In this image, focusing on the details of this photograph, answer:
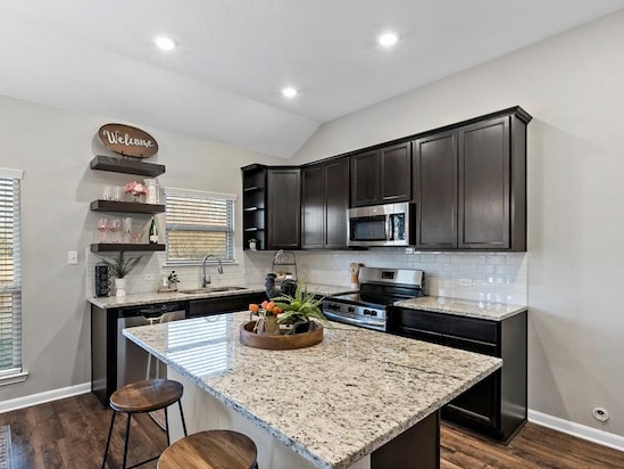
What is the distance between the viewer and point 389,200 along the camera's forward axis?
367cm

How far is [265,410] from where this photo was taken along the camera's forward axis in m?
1.14

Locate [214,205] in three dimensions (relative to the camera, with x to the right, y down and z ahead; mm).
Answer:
(-1242, -367, 4688)

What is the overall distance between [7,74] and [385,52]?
319 cm

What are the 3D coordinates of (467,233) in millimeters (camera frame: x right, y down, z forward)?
(1278, -4, 3076)

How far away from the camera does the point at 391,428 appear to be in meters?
1.03

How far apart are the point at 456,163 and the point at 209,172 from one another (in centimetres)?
288

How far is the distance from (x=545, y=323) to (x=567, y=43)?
218cm

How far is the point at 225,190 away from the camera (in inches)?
187

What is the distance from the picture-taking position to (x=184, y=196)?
4383mm

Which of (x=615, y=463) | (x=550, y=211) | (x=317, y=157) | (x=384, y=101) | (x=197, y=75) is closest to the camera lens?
(x=615, y=463)

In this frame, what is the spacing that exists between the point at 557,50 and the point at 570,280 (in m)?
1.80

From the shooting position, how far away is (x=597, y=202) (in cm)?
273

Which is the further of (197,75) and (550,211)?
(197,75)

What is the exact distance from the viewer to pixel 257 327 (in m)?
1.93

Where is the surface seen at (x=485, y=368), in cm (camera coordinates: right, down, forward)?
(72, 55, 155)

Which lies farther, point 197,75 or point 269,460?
point 197,75

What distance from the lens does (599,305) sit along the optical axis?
8.90 ft

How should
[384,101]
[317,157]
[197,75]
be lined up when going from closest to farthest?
[197,75] < [384,101] < [317,157]

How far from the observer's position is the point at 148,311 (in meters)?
3.45

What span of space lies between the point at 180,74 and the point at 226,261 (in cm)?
224

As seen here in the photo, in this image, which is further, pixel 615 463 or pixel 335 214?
pixel 335 214

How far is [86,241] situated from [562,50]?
4.49 meters
